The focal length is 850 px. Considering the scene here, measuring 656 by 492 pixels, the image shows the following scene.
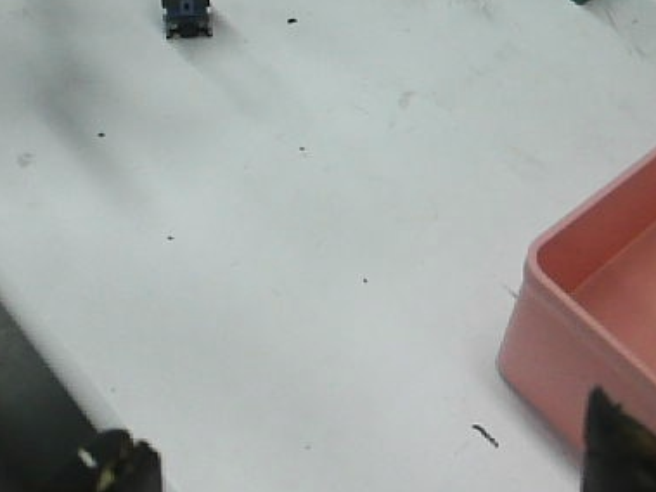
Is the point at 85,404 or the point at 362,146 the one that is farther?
the point at 362,146

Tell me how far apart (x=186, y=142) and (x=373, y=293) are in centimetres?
14.2

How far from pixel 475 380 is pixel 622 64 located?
25.3 cm

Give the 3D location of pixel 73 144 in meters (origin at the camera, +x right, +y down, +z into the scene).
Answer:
(-0.143, -0.057, 0.484)

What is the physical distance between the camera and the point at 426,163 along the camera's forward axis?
1.638 ft

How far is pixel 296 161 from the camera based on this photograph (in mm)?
492

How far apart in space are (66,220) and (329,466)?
0.627 feet

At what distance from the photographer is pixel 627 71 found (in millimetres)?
551

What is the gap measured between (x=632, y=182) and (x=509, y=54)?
0.193 metres

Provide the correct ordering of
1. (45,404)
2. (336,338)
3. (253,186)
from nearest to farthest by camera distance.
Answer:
(336,338) → (253,186) → (45,404)

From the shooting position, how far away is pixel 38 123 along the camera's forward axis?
490 mm

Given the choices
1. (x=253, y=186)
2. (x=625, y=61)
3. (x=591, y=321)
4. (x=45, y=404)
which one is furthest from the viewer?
(x=45, y=404)

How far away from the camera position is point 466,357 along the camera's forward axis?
433 mm

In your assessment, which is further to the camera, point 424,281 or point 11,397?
point 11,397

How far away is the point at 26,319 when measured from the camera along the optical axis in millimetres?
429

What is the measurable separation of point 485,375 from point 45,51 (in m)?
0.321

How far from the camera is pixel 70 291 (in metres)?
0.435

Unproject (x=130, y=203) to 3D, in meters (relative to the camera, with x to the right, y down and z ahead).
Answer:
(-0.107, -0.023, 0.467)

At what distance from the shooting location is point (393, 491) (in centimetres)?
39.4

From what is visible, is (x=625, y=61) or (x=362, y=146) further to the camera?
(x=625, y=61)

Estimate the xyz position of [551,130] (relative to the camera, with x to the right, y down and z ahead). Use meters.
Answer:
(0.137, -0.071, 0.521)

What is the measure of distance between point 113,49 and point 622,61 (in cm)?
32.4

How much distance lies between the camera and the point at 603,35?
56.7 cm
